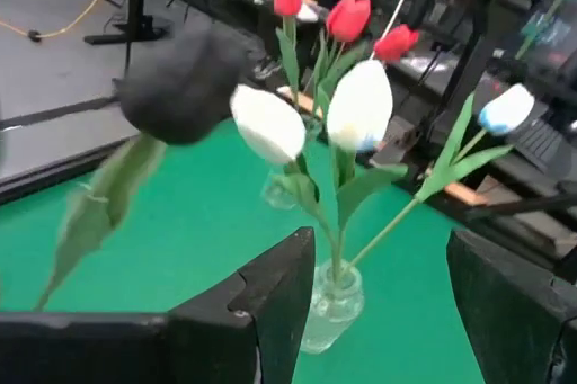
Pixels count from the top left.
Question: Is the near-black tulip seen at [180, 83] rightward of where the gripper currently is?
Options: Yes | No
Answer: No

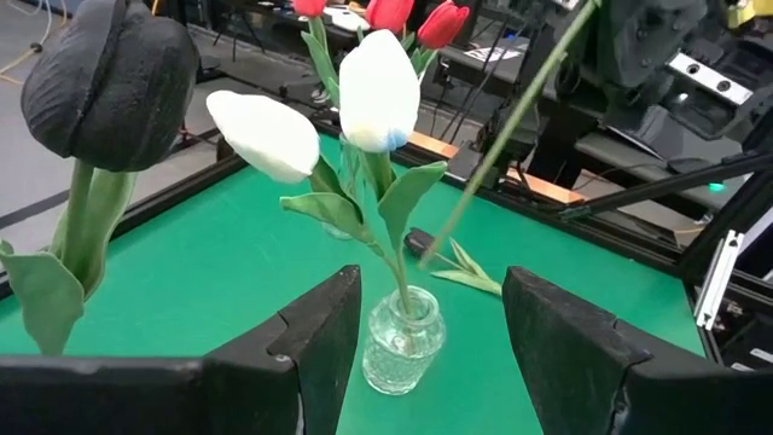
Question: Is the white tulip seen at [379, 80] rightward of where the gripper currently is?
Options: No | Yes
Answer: No

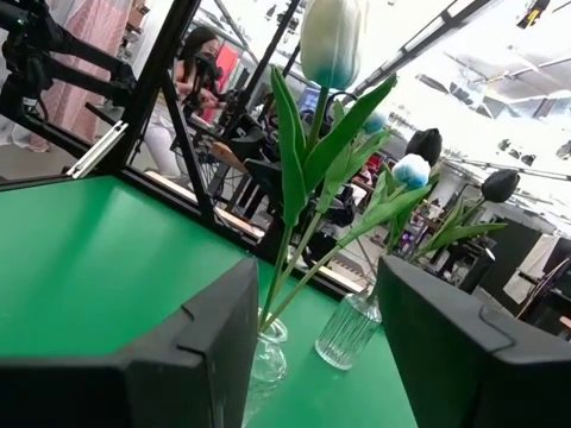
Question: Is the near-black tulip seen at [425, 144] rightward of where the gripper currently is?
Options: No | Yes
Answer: Yes

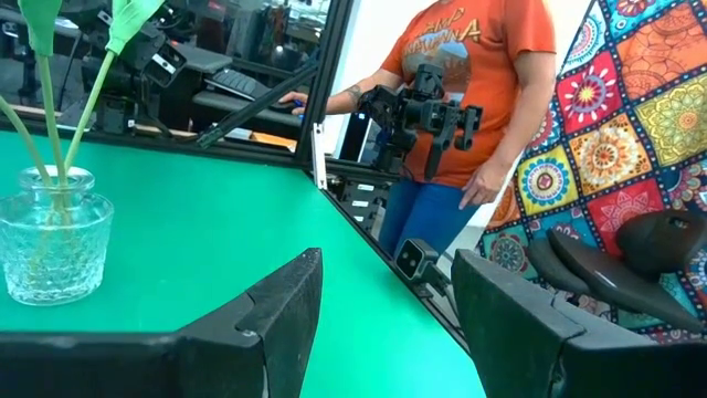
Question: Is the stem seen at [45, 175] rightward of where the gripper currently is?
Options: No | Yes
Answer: No

